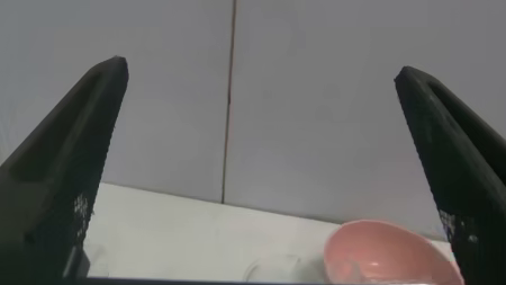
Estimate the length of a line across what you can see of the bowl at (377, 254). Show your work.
Real size: about 14.0 cm
Edges: (325, 251), (443, 254)
Apparent size = sqrt((443 - 325)^2 + (254 - 251)^2) = 118 px
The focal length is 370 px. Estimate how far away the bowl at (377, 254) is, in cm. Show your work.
Depth = focal length * real size / apparent size = 370 * 14.0 / 118 = 43.9 cm
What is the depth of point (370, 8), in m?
0.42
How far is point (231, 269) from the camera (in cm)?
47.5
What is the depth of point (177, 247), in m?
0.50
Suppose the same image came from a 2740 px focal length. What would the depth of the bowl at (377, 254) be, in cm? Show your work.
Depth = focal length * real size / apparent size = 2740 * 14.0 / 118 = 325.1 cm
